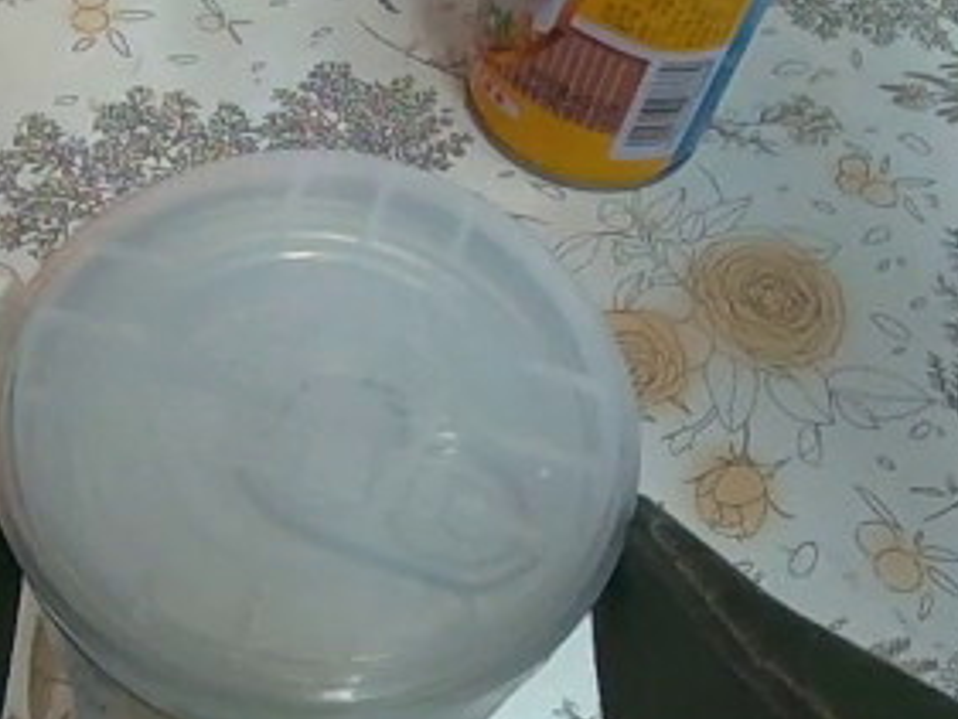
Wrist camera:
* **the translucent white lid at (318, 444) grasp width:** 6.5 cm
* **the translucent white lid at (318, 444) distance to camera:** 13.0 cm
